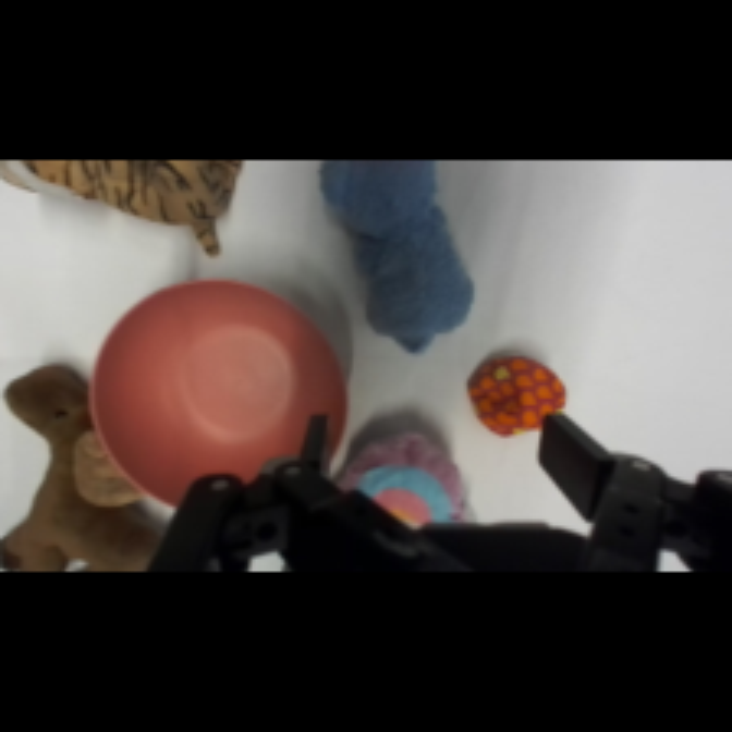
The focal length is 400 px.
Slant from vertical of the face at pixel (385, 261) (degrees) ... 61
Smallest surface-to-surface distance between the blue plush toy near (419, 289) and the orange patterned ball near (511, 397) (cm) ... 5
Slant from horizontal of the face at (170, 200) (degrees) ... 55
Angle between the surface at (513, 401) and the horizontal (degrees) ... 49
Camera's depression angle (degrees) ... 75
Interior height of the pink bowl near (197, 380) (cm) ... 5
